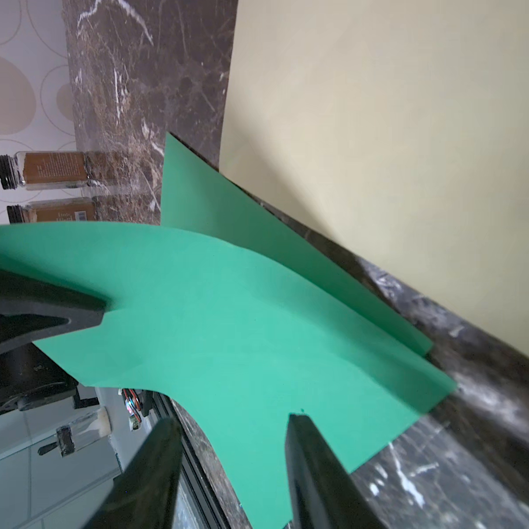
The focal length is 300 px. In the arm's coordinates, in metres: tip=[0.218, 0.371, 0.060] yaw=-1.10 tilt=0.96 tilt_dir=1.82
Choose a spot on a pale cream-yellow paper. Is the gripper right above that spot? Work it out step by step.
Pale cream-yellow paper: at (447, 131)
Where the gripper would land: (329, 374)
Error right in the image ≈ 0.027 m
Error up in the image ≈ 0.085 m
Image right, in the arm's axes = (cos(yaw), sin(yaw)) = (cos(-1.10), sin(-1.10)) = (0.454, -0.891)
Image up, in the arm's axes = (-sin(yaw), cos(yaw)) = (0.891, 0.454)
Move = error right × image right + error up × image up = 0.027 × (0.454, -0.891) + 0.085 × (0.891, 0.454) = (0.088, 0.015) m
Goal = tip + move = (0.218, 0.371) + (0.088, 0.015) = (0.306, 0.386) m
Length of the move = √(0.088² + 0.015²) = 0.089 m
Lined up (within 0.02 m)? 0.089 ≥ 0.02, so no
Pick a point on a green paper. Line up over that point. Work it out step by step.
Green paper: at (221, 331)
Where the gripper would land: (329, 374)
Error right in the image ≈ -0.060 m
Error up in the image ≈ -0.004 m
Image right, in the arm's axes = (cos(yaw), sin(yaw)) = (cos(-1.10), sin(-1.10)) = (0.454, -0.891)
Image up, in the arm's axes = (-sin(yaw), cos(yaw)) = (0.891, 0.454)
Move = error right × image right + error up × image up = -0.060 × (0.454, -0.891) + (-0.004) × (0.891, 0.454) = (-0.031, 0.052) m
Goal = tip + move = (0.218, 0.371) + (-0.031, 0.052) = (0.187, 0.423) m
Length of the move = √((-0.031)² + 0.052²) = 0.061 m
Lined up to begin with (within 0.02 m)? 0.061 ≥ 0.02, so no
